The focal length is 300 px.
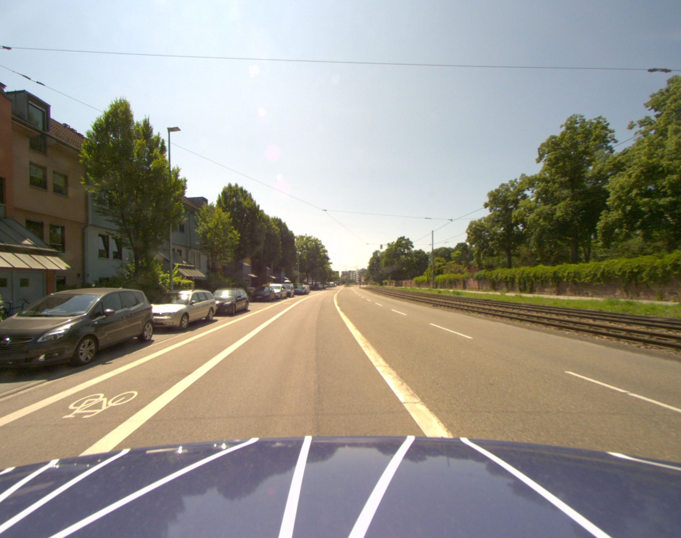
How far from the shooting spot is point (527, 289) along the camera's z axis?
3425 cm

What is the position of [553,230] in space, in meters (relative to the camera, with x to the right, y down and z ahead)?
(21.99, -3.91, 34.86)

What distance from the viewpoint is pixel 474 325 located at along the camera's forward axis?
1335 cm

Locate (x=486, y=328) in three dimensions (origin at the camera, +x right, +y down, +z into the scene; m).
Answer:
(5.53, 2.35, 12.36)

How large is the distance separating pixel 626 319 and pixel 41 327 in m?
20.8

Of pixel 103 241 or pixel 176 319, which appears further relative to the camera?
pixel 103 241

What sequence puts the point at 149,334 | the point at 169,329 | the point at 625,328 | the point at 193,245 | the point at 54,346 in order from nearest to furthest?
the point at 54,346 < the point at 149,334 < the point at 169,329 < the point at 625,328 < the point at 193,245

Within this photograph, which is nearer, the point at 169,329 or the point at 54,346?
the point at 54,346

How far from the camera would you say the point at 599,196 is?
31.6m

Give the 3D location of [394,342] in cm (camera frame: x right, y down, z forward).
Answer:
(148, 213, 883)

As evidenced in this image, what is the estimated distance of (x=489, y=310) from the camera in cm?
2089

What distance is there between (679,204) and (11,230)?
133 feet

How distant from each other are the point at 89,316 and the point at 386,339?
7709 millimetres

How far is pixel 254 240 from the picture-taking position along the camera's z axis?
32.9 meters

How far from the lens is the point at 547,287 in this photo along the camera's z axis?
3153cm

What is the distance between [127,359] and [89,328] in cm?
143

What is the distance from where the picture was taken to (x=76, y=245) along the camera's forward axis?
1535 cm

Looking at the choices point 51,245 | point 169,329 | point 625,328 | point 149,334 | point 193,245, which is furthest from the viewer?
point 193,245

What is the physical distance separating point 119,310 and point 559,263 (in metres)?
55.8

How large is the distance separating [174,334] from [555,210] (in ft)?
121

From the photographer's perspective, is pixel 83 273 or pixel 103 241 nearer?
pixel 83 273

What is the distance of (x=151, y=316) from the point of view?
28.1ft

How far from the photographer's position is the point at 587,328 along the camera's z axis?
509 inches
